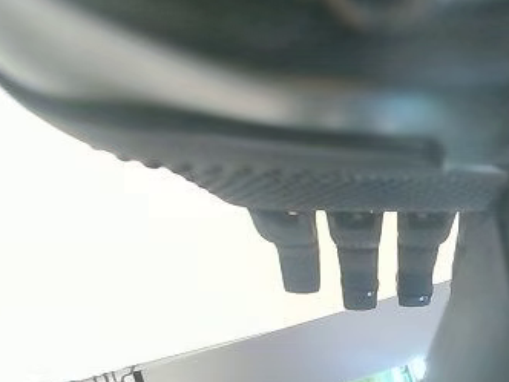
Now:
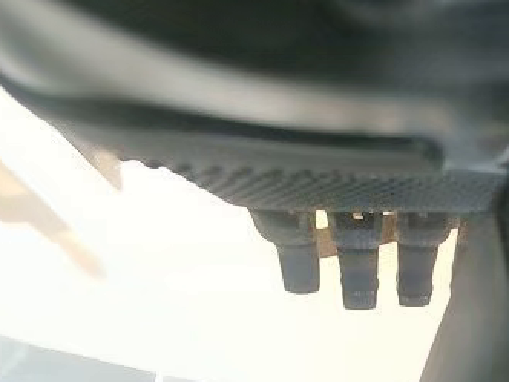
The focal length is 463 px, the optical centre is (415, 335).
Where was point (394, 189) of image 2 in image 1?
on the gripper
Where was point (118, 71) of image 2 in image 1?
on the gripper
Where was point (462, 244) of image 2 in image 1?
on the gripper
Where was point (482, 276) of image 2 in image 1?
on the gripper
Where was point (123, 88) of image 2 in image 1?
on the gripper
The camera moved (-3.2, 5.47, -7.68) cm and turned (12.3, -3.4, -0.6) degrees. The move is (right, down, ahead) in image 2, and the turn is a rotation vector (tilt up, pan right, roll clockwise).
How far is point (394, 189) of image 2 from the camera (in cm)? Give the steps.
In image 1: it moves with the camera, so can't triangulate
Estimated depth ≈ 6.5 cm
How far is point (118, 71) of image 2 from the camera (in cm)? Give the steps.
In image 1: it moves with the camera, so can't triangulate
Estimated depth ≈ 4.7 cm
